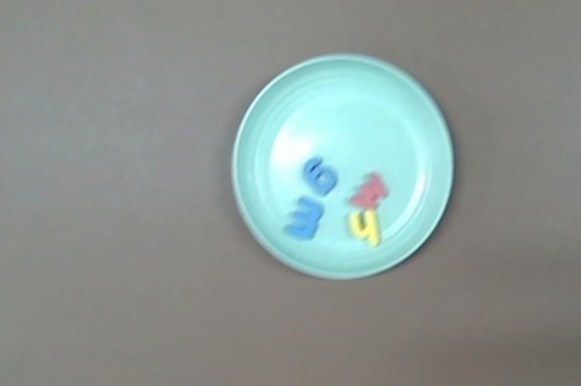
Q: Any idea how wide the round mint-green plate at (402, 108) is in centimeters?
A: 20.0 centimeters
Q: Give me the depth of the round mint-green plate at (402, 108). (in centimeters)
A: 58.7 centimeters
